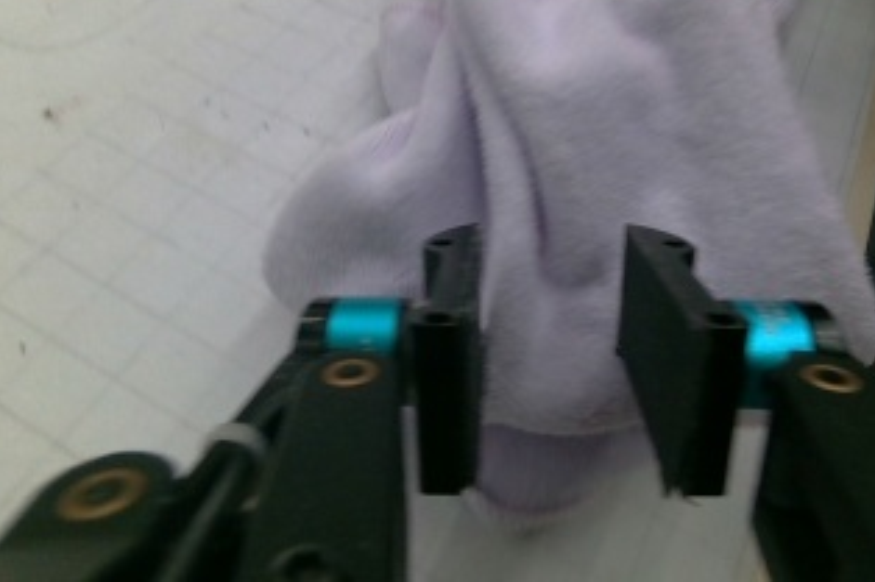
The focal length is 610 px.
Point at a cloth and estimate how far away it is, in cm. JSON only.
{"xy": [628, 123], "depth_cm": 13.1}
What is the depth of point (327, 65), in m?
0.230
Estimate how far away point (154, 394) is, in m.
0.163
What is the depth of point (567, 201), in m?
0.125
